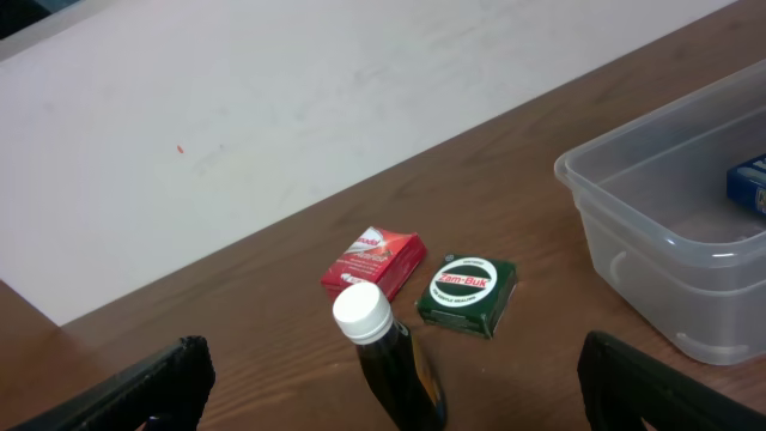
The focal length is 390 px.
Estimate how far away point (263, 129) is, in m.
0.588
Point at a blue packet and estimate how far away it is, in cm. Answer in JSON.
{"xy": [746, 175], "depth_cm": 27.8}
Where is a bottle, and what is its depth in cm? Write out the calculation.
Position in the image: (402, 382)
Edge pixels: (364, 375), (417, 346)
Span in the image = sqrt((417 - 364)^2 + (375 - 346)^2) = 60 px
Real span: about 3.5 cm
Distance = focal length * real span / span in the image = 390 * 3.5 / 60 = 22.8 cm
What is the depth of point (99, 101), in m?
0.540
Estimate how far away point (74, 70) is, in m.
0.520
